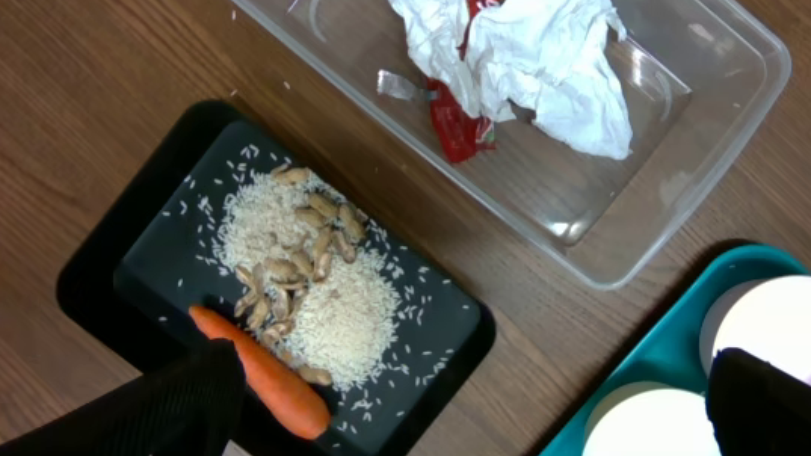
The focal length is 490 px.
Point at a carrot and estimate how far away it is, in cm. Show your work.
Pixel: (292, 402)
Opposite edges: (196, 306), (322, 431)
Apparent size = sqrt((322 - 196)^2 + (431 - 306)^2) = 177 px
Actual size: about 13.3 cm
Distance from the camera = focal length * actual size / apparent size = 490 * 13.3 / 177 = 36.8 cm
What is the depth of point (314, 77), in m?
0.38
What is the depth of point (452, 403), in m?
0.39
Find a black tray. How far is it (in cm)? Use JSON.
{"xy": [121, 296], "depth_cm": 37.3}
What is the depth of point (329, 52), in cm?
37.7
